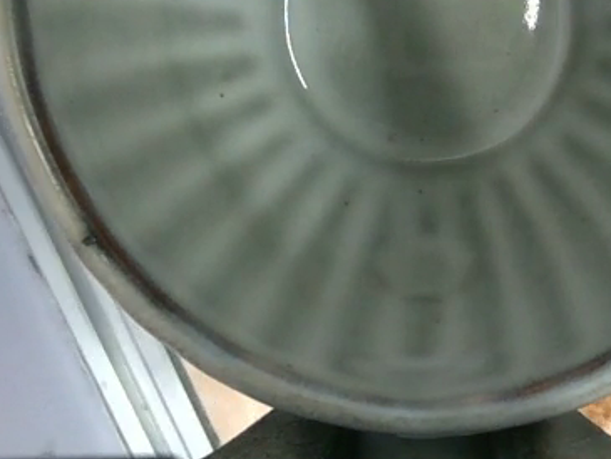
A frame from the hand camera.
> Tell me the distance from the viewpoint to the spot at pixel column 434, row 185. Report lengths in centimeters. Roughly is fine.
I'd estimate 12 cm.
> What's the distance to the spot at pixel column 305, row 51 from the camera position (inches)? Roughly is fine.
5 in.
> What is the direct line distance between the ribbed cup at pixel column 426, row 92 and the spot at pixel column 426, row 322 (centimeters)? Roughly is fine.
About 4 cm, straight-line.
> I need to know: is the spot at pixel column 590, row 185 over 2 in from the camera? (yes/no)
Yes.
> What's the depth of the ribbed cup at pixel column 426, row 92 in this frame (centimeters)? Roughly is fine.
Roughly 13 cm.
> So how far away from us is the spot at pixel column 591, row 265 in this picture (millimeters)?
It's about 94 mm away.
